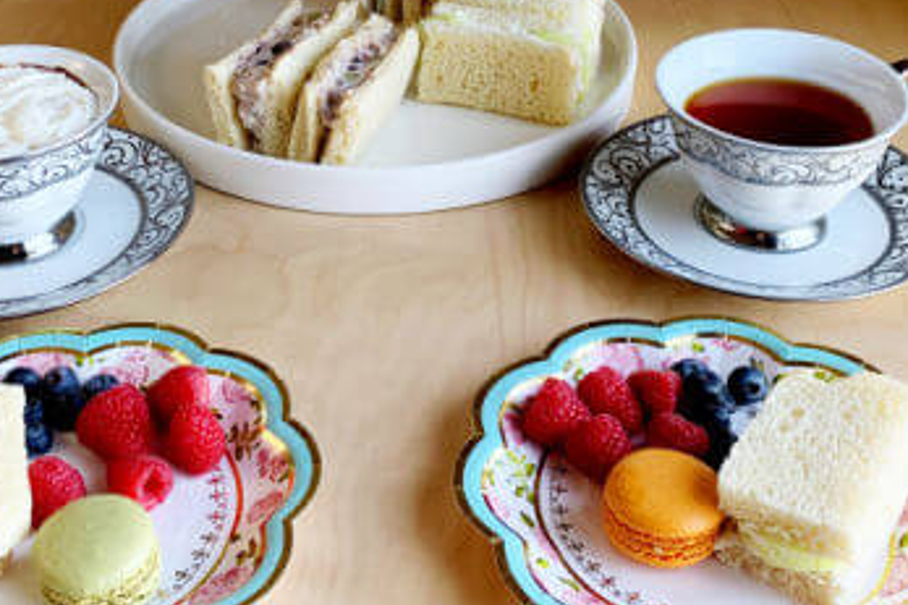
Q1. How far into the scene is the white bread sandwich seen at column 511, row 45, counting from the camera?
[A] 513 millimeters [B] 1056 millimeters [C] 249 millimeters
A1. [B]

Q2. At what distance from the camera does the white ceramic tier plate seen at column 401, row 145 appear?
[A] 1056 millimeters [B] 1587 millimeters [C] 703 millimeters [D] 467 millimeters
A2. [A]

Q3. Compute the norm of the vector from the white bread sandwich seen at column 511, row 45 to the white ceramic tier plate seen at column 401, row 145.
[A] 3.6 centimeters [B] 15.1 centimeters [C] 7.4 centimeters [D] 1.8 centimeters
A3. [C]

